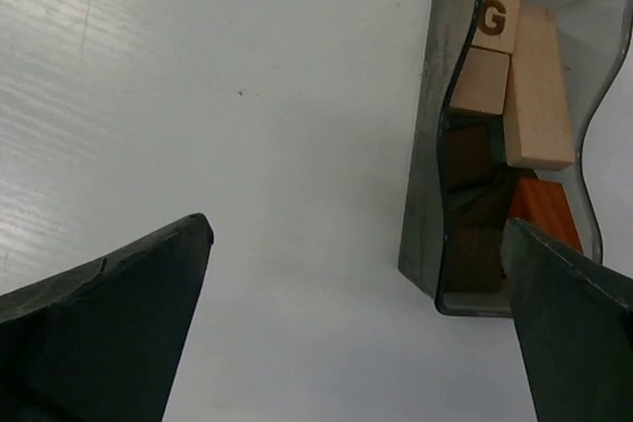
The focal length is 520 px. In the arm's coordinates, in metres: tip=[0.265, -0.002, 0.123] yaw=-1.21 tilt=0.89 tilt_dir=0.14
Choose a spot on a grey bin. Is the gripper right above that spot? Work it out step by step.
Grey bin: pixel (422, 193)
Going straight down, the gripper lands at: (303, 196)
Error right in the image ≈ 0.055 m
Error up in the image ≈ 0.003 m
Image right, in the arm's axes = (cos(yaw), sin(yaw)) = (cos(-1.21), sin(-1.21)) = (0.353, -0.936)
Image up, in the arm's axes = (-sin(yaw), cos(yaw)) = (0.936, 0.353)
Move = error right * image right + error up * image up = 0.055 * (0.353, -0.936) + 0.003 * (0.936, 0.353) = (0.022, -0.050) m
Target = tip + move = (0.265, -0.002) + (0.022, -0.050) = (0.287, -0.052) m
Distance to move = sqrt(0.022^2 + (-0.050)^2) = 0.055 m
Lined up (within 0.02 m)? 0.055 >= 0.02, so no
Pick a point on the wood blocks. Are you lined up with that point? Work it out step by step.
Wood blocks: pixel (536, 94)
Going straight down, the gripper lands at: (303, 196)
Error right in the image ≈ 0.109 m
Error up in the image ≈ 0.051 m
Image right, in the arm's axes = (cos(yaw), sin(yaw)) = (cos(-1.21), sin(-1.21)) = (0.353, -0.936)
Image up, in the arm's axes = (-sin(yaw), cos(yaw)) = (0.936, 0.353)
Move = error right * image right + error up * image up = 0.109 * (0.353, -0.936) + 0.051 * (0.936, 0.353) = (0.086, -0.084) m
Target = tip + move = (0.265, -0.002) + (0.086, -0.084) = (0.351, -0.086) m
Distance to move = sqrt(0.086^2 + (-0.084)^2) = 0.120 m
Lined up (within 0.02 m)? 0.120 >= 0.02, so no
